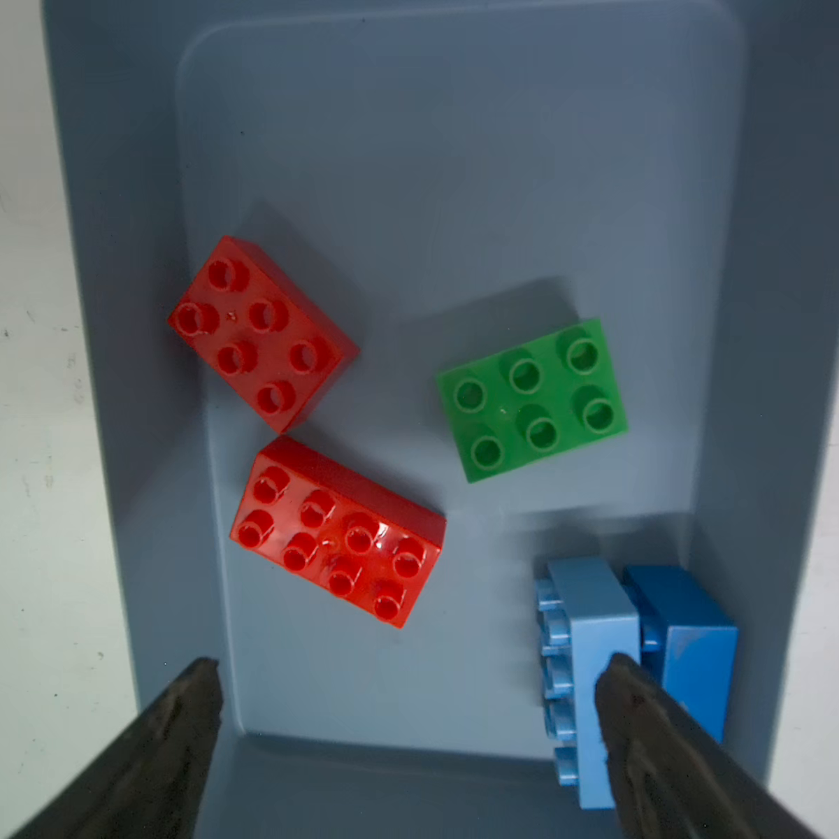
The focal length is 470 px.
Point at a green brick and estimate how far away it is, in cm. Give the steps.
Pixel: (535, 400)
Endpoints: (451, 428), (613, 373)
Size in pixels = √((613 − 451)² + (428 − 373)²) = 171 px
True size ≈ 4.7 cm
Distance from the camera = focal length × true size ÷ size in pixels = 470 × 4.7 ÷ 171 = 12.9 cm
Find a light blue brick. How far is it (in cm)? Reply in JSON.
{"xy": [591, 619], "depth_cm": 13.3}
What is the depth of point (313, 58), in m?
0.14
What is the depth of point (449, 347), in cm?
15.4
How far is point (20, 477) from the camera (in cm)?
18.2
